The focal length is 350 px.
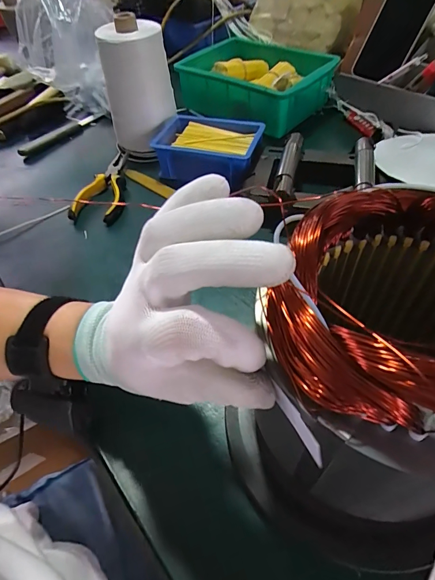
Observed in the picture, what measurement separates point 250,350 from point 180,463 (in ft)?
0.564

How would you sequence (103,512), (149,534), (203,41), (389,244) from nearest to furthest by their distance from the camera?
1. (389,244)
2. (149,534)
3. (103,512)
4. (203,41)

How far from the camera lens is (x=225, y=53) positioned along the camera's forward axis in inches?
25.58

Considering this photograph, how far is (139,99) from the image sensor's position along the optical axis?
0.527 m

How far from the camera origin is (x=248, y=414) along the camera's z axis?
28.3 centimetres

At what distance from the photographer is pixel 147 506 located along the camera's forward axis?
261 mm

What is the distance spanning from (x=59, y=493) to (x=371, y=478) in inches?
15.29

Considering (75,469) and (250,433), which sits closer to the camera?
(250,433)

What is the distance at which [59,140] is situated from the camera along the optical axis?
1.949ft

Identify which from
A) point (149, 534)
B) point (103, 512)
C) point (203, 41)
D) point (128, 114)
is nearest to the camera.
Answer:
point (149, 534)

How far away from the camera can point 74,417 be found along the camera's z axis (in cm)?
26.8

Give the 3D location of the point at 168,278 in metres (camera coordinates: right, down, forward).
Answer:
(-0.021, -0.005, 0.151)

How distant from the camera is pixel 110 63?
1.590 ft

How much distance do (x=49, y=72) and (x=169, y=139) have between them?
9.16 inches

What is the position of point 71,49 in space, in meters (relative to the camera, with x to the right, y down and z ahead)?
(-0.230, -0.377, 0.548)

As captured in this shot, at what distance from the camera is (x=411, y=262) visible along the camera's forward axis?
0.723ft

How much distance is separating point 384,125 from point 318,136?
0.342 feet

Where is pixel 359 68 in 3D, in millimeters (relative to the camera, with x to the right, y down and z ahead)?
(236, -368, 579)

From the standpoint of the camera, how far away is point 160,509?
266 millimetres

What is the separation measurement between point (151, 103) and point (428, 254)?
1.544ft

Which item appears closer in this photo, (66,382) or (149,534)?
(149,534)

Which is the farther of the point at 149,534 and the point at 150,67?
the point at 150,67

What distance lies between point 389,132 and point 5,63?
2.585 ft
